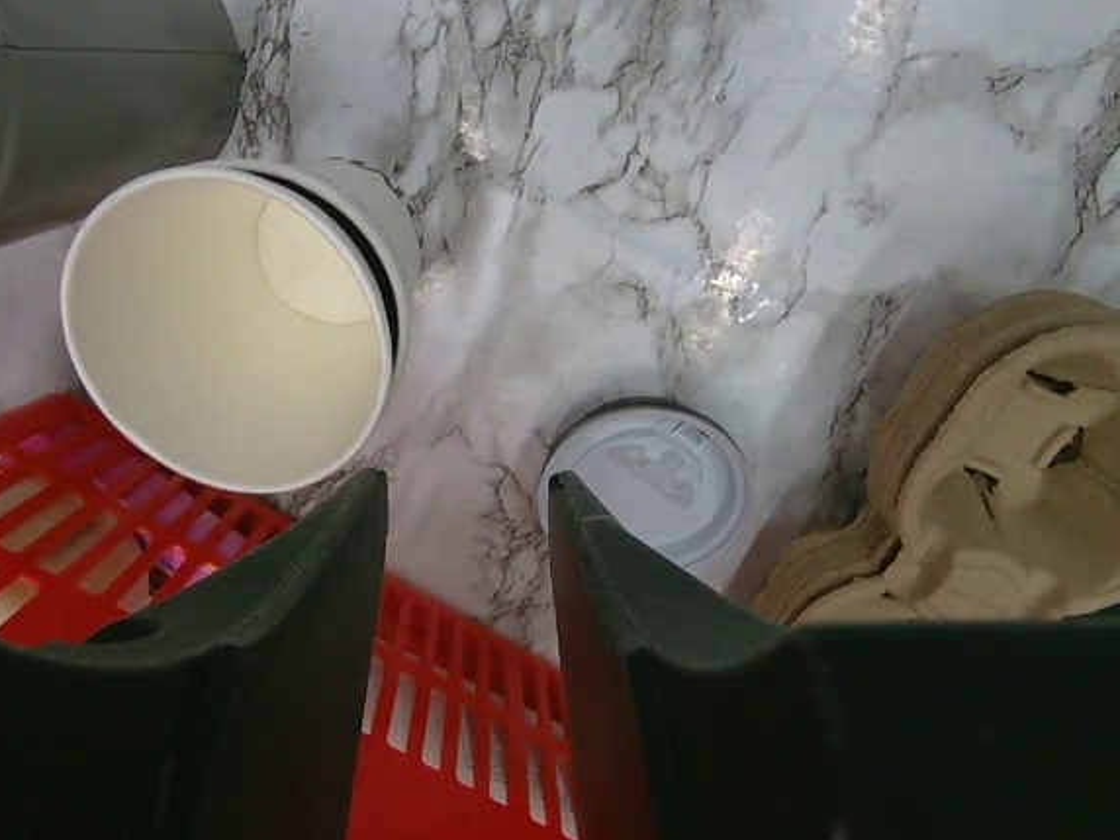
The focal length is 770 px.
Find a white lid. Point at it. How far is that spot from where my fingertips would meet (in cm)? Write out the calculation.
Where the fingertips would meet: pixel (465, 480), depth ≈ 14.9 cm
White lid: pixel (660, 466), depth ≈ 33.4 cm
Forward = object depth − fingertip depth = 33.4 − 14.9 = 18.5 cm
Right of the fingertips ≈ 7.7 cm
Down from the fingertips ≈ 1.8 cm
Straight-line distance = √(forward² + right² + down²) = √(18.5² + 7.7² + 1.8²) = 20.1 cm
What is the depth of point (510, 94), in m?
0.29
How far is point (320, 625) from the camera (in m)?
0.09
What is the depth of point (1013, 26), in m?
0.27
